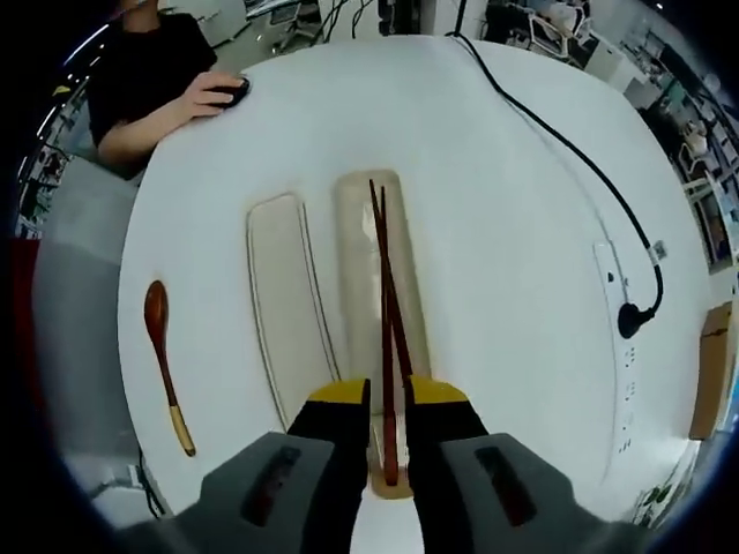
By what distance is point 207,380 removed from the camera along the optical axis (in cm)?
15.7

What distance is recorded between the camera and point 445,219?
7.32 inches

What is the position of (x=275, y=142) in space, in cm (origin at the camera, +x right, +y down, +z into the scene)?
(-11.2, -13.7, 21.8)

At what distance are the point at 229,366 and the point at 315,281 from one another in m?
0.105

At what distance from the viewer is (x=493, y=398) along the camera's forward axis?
5.85 inches

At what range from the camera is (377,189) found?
19.5 cm

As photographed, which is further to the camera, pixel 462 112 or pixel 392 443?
pixel 462 112

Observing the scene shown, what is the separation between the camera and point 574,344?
15.4cm

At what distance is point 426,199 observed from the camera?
191 mm

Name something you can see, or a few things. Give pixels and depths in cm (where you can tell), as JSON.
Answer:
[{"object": "pale case", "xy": [358, 289], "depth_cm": 17.0}, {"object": "white bench", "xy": [507, 231], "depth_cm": 18.2}, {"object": "wooden spoon", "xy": [163, 357]}]

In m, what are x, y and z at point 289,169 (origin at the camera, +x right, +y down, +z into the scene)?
(-0.086, -0.096, 0.206)

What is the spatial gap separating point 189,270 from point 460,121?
31.5cm

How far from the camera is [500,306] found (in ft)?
0.546

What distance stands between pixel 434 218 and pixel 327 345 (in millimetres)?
125

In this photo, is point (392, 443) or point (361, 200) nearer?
point (392, 443)

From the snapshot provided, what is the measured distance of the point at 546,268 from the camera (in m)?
0.173

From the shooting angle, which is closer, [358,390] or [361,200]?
[358,390]

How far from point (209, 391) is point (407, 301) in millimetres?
187
